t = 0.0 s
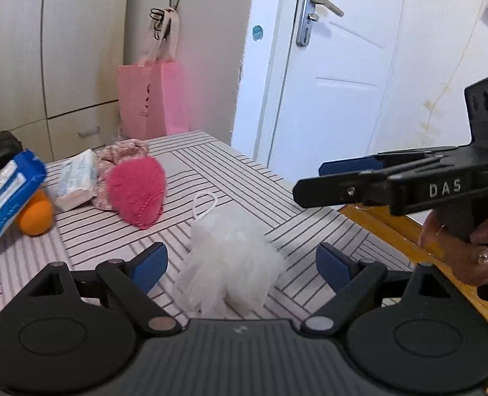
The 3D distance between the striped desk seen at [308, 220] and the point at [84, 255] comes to 225 millimeters.
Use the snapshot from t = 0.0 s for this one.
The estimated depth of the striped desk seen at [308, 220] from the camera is 288 millimeters.
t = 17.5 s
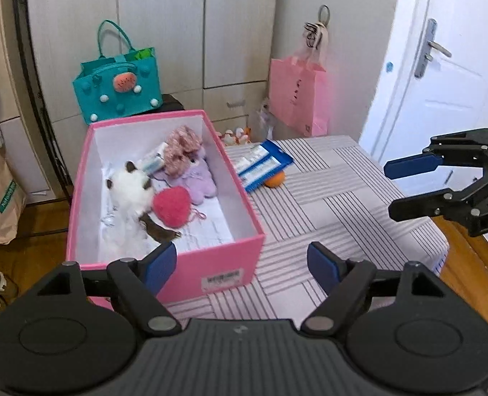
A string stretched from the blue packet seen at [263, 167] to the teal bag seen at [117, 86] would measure 615 millimeters.
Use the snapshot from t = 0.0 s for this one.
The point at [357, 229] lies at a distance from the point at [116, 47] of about 1063 millimeters.
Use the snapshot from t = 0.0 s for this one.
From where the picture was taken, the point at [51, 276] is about 77 millimeters away.
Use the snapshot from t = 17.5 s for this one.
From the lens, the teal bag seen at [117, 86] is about 753 millimeters away.
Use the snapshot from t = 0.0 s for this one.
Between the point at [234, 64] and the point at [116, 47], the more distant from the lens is the point at [116, 47].
